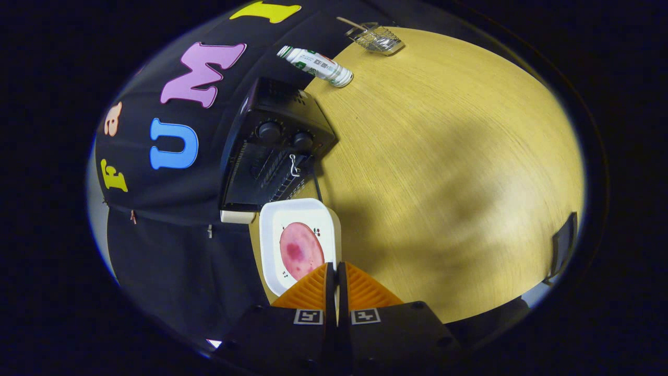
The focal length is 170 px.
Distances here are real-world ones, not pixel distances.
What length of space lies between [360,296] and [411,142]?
0.760ft

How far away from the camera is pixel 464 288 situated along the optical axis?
155 millimetres

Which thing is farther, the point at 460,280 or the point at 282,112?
the point at 282,112

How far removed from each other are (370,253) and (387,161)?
18.1cm

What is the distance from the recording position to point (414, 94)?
0.212m

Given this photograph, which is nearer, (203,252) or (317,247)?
(317,247)

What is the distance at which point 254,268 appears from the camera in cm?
77.7

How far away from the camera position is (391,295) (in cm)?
8.5

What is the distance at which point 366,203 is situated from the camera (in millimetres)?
286

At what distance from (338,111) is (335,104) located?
0.111 ft

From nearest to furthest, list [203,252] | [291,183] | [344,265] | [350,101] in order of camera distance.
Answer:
[344,265]
[350,101]
[291,183]
[203,252]

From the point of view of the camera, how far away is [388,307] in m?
0.065

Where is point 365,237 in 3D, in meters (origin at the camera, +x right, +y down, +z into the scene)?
(0.048, 0.087, 0.289)

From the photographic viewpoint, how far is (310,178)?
1.274 feet

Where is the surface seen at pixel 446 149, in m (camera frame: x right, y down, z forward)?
(0.145, -0.070, 0.189)

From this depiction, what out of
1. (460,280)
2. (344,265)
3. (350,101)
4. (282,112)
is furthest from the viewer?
(350,101)

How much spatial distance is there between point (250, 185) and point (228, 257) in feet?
2.178

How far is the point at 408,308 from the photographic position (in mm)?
61

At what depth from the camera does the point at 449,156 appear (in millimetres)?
187

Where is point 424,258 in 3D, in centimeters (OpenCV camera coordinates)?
(12.6, 10.7, 21.2)

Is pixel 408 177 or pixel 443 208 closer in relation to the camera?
pixel 443 208

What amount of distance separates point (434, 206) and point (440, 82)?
0.225 meters

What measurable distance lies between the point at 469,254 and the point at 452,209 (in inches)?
3.01
